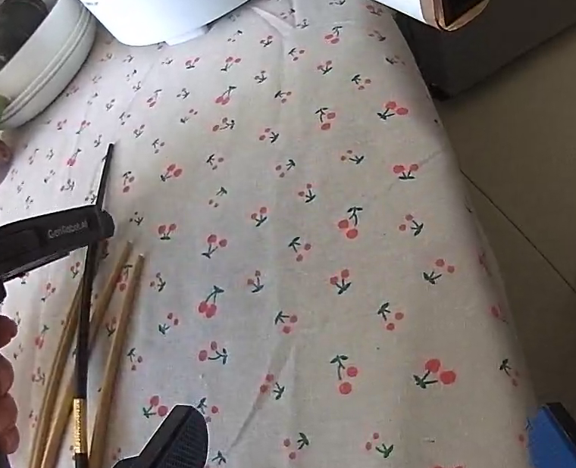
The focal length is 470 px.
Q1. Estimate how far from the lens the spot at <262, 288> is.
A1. 241 mm or so.

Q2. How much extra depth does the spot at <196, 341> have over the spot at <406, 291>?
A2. The spot at <196, 341> is 37 mm farther back.

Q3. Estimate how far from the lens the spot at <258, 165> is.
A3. The spot at <258, 165> sits about 280 mm away.

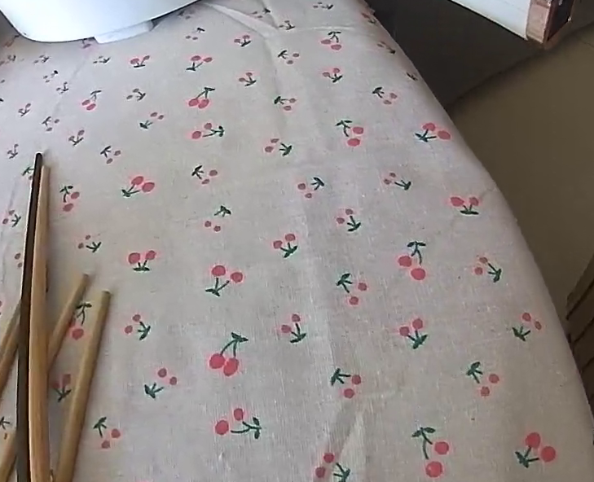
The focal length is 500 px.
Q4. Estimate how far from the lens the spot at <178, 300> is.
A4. 209 mm or so.

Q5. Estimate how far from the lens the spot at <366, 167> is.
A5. The spot at <366, 167> sits about 235 mm away.

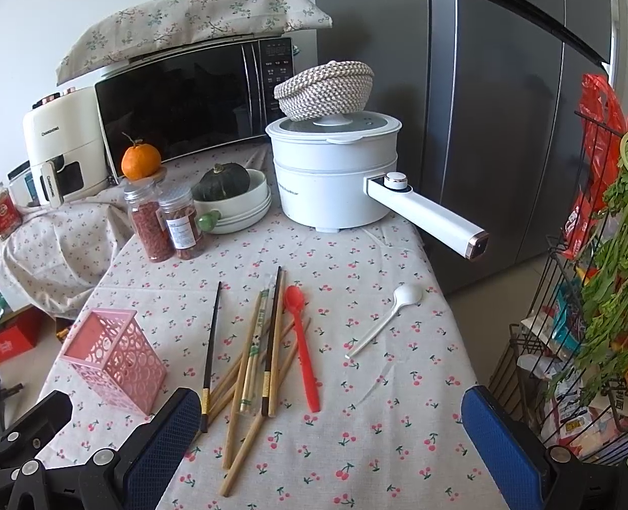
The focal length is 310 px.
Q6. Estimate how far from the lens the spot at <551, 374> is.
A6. 281 mm or so.

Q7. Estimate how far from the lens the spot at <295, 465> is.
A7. The spot at <295, 465> sits about 234 mm away.

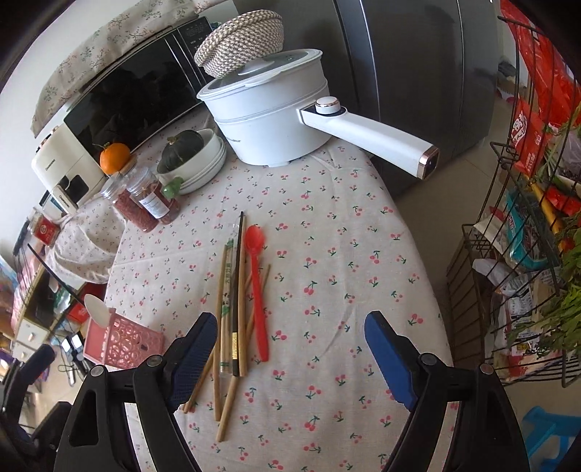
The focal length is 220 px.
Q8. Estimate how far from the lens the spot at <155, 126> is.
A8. 437 mm or so.

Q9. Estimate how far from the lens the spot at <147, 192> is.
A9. The spot at <147, 192> sits about 339 mm away.

